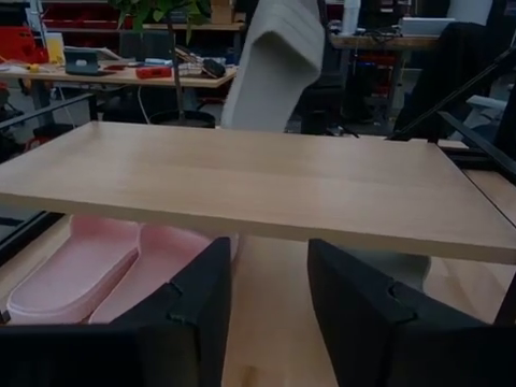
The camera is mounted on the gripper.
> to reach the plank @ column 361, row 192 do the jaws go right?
Yes.
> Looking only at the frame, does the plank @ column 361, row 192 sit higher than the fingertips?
Yes.
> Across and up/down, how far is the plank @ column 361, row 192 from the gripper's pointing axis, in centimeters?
Move 8.1 centimetres to the right and 3.0 centimetres down.
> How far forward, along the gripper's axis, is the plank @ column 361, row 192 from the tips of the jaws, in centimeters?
The plank @ column 361, row 192 is 14.8 centimetres ahead.
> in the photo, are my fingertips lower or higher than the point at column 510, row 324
The fingertips are higher in the photo.
